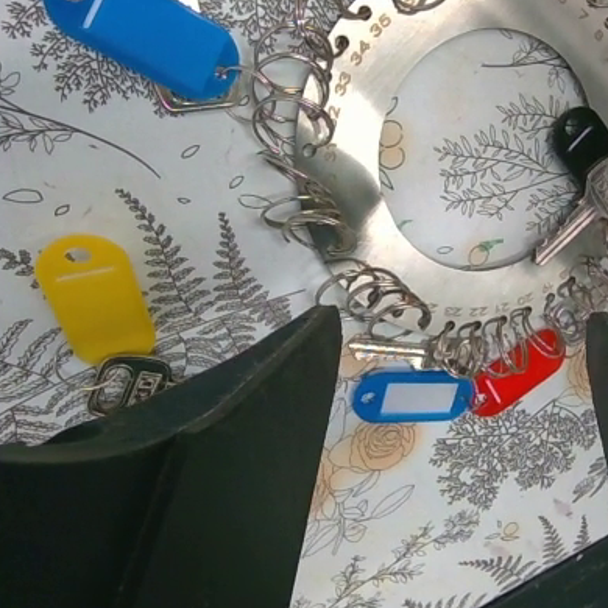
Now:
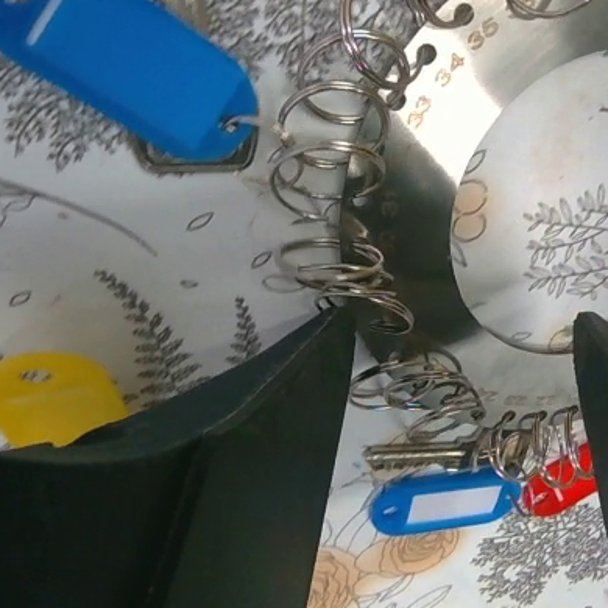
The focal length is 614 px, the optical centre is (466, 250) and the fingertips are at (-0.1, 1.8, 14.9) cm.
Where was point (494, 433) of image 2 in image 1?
[442, 339]
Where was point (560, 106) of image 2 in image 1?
[450, 64]
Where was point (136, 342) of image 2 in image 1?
[146, 247]
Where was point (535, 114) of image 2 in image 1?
[432, 70]
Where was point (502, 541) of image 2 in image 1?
[454, 443]
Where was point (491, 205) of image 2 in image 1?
[407, 140]
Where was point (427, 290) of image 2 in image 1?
[364, 212]
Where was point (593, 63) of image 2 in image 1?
[469, 34]
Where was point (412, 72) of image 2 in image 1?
[335, 52]
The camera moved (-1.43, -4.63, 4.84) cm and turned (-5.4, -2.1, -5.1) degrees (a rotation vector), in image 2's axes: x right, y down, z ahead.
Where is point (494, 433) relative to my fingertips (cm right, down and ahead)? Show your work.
In image 1: (442, 339)
Lens distortion: small
With the camera's turn undone = (442, 339) rotated by (5.4, 2.1, 5.1) degrees = (459, 279)
Disparity in y = 279 - 433 = -154 px
Pixels from centre = 279 - 250 = 29 px
Depth = (focal length · move down - pixels from centre · move ahead) / disparity = (614 · (-4.63) - 29 · 4.84) / (-154) = (-2842.82 - 140.36) / (-154) = -2983.18 / (-154) = 19.4 cm
Right of the camera = (x - centre x) · depth / focal length = (494 - 466) · 19.4 / 614 = 0.9 cm
Down from the camera = (y - centre y) · depth / focal length = (433 - 250) · 19.4 / 614 = 5.8 cm
From the fingertips = (right, down, depth) - fingertips = (0.9, 5.8, 19.4) - (-0.1, 1.8, 14.9) = (1.0, 4.0, 4.5) cm
Between the fingers? no
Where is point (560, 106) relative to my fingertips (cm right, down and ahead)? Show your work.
In image 1: (450, 64)
Lens distortion: small
With the camera's turn undone = (450, 64) rotated by (5.4, 2.1, 5.1) degrees = (492, -1)
Disparity in y = -1 - 106 = -107 px
Pixels from centre = -1 - 250 = -251 px
Depth = (focal length · move down - pixels from centre · move ahead) / disparity = (614 · (-4.63) - (-251) · 4.84) / (-107) = (-2842.82 - (-1214.84)) / (-107) = -1627.98 / (-107) = 15.2 cm
Right of the camera = (x - centre x) · depth / focal length = (560 - 466) · 15.2 / 614 = 2.3 cm
Down from the camera = (y - centre y) · depth / focal length = (106 - 250) · 15.2 / 614 = -3.6 cm
From the fingertips = (right, down, depth) - fingertips = (2.3, -3.6, 15.2) - (-0.1, 1.8, 14.9) = (2.4, -5.4, 0.3) cm
Between the fingers? no
